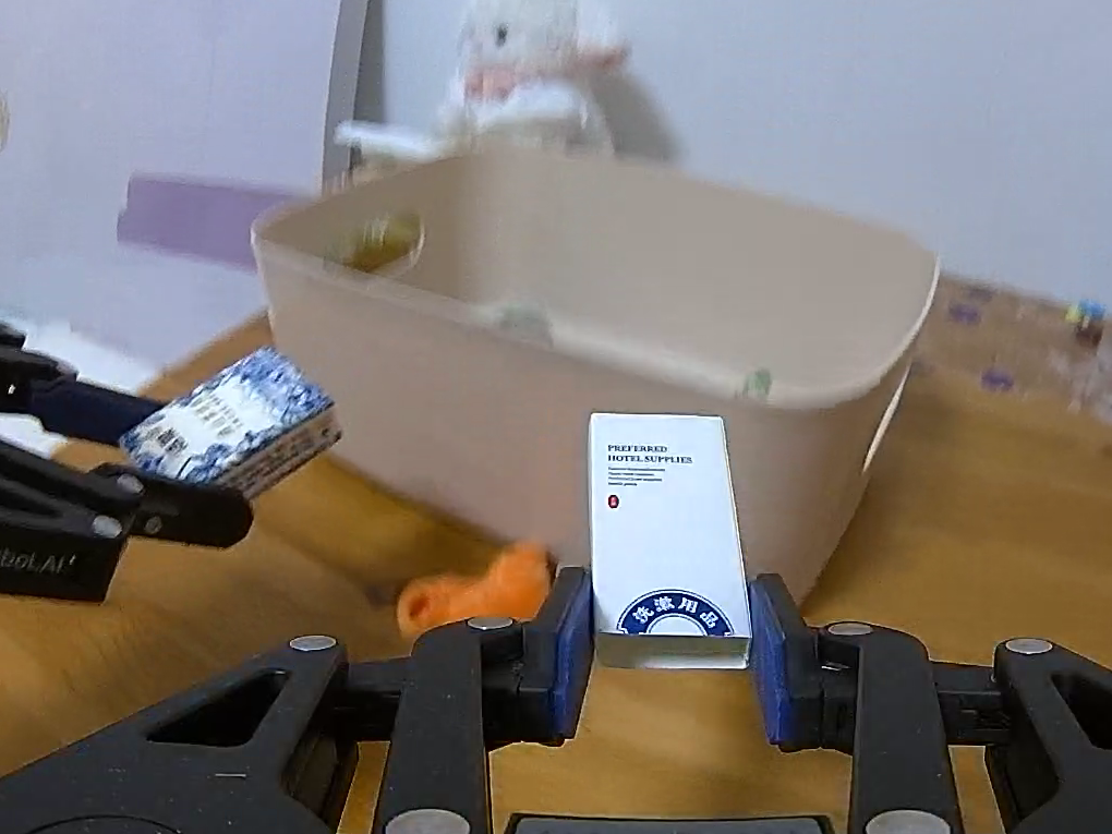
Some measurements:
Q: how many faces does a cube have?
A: a cube has six faces.
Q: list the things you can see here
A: beige bin, two small boxes, black grippers, orange object, white plush toy, wooden table
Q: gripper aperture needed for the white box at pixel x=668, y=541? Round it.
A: 3 cm.
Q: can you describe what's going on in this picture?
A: a robot gripper holds a small white carton in front of a beige plastic bin on a wooden table, while another gripper on the left holds a blue and white box.
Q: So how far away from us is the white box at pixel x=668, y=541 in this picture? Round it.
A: 15 cm.
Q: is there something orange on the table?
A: yes, there's an orange object lying on the table.
